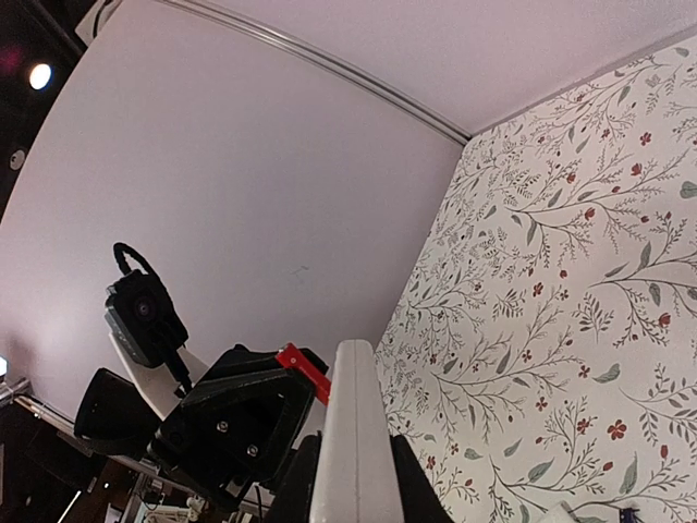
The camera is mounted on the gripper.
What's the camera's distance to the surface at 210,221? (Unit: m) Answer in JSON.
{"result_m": 0.730}

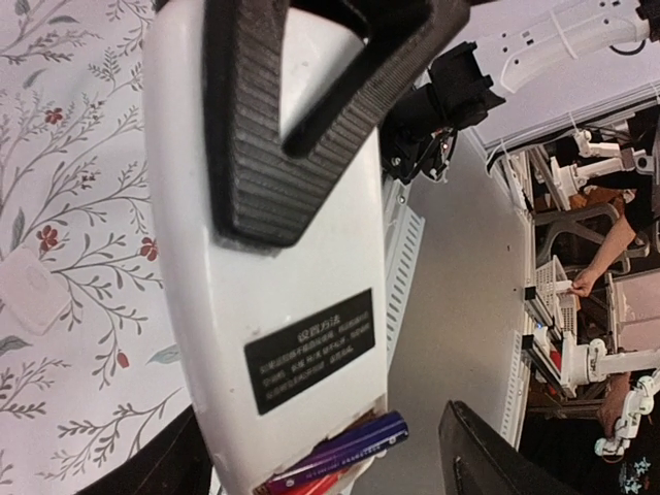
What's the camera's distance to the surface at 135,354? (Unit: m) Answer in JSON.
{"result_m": 0.196}

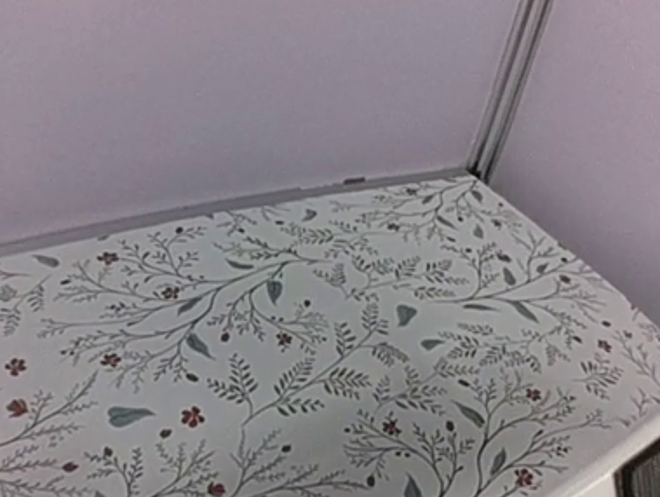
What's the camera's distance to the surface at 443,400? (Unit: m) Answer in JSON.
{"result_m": 0.448}

